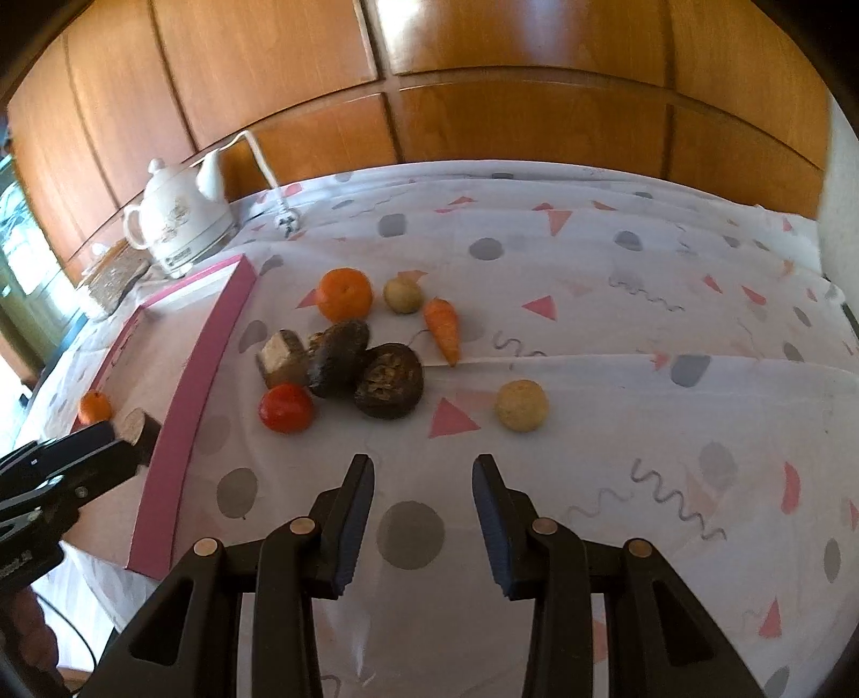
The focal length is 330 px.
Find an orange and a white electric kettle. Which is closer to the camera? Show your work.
Orange: at (344, 291), depth ≈ 21.5 cm
White electric kettle: at (183, 216), depth ≈ 34.0 cm
Depths: 21.5 < 34.0
Closer: orange
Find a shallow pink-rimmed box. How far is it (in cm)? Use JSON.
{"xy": [159, 366], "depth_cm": 24.4}
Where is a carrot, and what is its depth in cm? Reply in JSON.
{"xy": [439, 316], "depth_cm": 20.3}
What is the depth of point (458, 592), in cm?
11.4
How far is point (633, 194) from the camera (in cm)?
31.0
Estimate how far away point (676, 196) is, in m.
0.29
